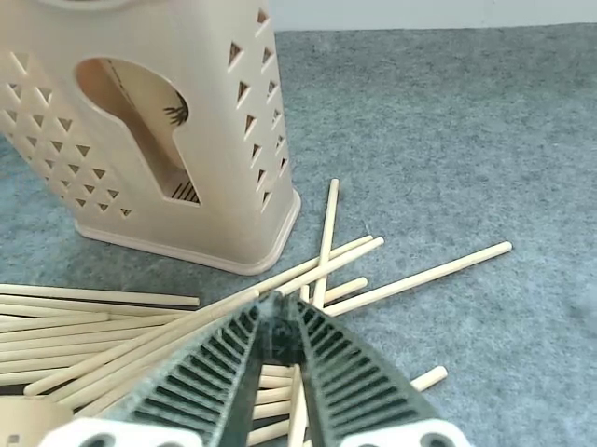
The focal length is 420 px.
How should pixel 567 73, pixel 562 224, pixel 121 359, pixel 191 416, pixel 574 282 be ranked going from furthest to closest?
pixel 567 73 → pixel 562 224 → pixel 574 282 → pixel 121 359 → pixel 191 416

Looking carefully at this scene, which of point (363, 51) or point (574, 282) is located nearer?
point (574, 282)

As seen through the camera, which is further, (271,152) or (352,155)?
(352,155)

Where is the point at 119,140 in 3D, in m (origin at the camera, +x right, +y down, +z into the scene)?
(-0.083, -0.037, 0.185)

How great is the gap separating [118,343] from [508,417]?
187 millimetres

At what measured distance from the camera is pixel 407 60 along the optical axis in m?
0.376

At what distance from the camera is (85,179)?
0.724 ft

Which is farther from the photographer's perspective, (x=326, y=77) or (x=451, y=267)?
(x=326, y=77)

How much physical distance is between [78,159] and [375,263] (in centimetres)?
16.5

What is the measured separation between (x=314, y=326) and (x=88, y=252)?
207 mm

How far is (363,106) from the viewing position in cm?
33.9

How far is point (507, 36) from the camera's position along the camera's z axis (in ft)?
1.276

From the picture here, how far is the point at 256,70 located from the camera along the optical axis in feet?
0.590

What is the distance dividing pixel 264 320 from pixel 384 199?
0.574ft

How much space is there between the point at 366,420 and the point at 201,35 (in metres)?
0.127

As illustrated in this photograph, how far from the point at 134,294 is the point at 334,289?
11.2cm

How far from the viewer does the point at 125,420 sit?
74 millimetres

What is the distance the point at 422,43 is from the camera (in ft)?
1.290

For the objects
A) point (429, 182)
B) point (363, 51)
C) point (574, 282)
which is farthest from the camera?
point (363, 51)

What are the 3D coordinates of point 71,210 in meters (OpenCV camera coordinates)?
(-0.145, -0.008, 0.257)

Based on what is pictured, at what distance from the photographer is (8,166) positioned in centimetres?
32.6

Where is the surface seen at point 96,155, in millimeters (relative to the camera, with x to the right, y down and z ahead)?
(-101, -33, 200)

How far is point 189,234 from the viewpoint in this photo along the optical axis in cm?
23.4
